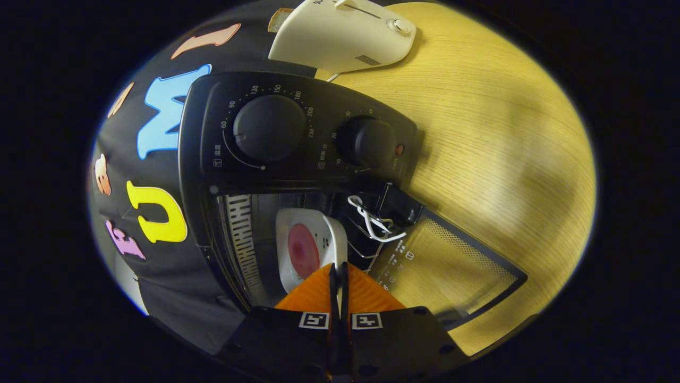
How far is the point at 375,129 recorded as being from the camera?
9.6 cm

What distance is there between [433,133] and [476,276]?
0.15 m

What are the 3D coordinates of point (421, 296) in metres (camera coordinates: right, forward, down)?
(0.081, 0.136, 0.125)

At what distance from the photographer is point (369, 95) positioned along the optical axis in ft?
0.70

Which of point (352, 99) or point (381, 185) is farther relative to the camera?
point (381, 185)

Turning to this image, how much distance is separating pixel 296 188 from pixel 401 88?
189 mm

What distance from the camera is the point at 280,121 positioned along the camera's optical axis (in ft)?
0.23

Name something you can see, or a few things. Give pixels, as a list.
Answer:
- table (494, 133)

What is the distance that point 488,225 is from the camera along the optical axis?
9.7 cm

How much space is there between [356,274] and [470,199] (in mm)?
116

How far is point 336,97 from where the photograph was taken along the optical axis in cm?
8.7

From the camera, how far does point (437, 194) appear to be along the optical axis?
14.1cm

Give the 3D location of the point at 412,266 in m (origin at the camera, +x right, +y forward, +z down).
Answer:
(0.070, 0.152, 0.086)

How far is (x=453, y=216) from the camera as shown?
0.13 m

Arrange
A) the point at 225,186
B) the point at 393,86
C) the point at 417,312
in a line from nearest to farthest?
the point at 417,312, the point at 225,186, the point at 393,86

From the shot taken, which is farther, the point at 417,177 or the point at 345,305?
the point at 417,177

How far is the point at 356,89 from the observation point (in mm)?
239

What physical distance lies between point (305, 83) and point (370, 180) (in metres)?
0.09
